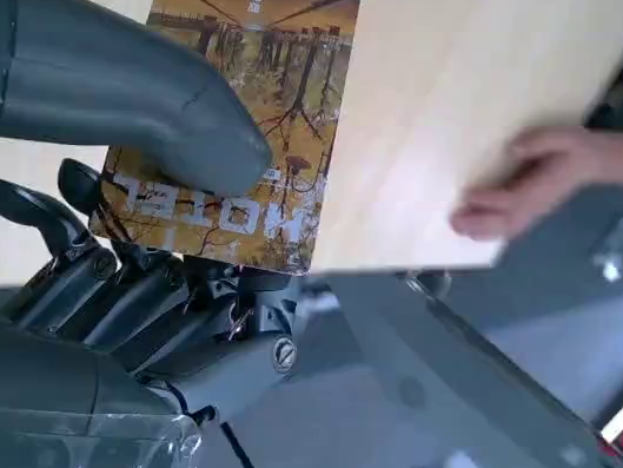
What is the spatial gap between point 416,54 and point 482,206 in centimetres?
20.5

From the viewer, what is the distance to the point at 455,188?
19.87 inches

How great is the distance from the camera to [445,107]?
0.43 m

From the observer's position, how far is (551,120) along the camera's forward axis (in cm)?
53.7

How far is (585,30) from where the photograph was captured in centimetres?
48.1

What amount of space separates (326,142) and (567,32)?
426 mm

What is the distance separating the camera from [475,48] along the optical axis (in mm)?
407

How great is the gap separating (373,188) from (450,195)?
0.369 ft

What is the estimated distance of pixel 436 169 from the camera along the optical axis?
0.47 m

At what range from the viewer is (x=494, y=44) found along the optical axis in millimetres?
418

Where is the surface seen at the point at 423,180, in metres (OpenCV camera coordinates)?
(0.097, -0.047, 0.466)

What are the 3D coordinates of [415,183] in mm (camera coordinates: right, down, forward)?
(89, -44, 459)

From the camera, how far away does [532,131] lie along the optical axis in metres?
0.51

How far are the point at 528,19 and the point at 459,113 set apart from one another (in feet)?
0.28

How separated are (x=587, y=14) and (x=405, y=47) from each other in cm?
21.1

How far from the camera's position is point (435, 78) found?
0.40 metres

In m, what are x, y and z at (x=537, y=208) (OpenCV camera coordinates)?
(0.221, -0.025, 0.529)

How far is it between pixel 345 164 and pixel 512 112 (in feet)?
0.63
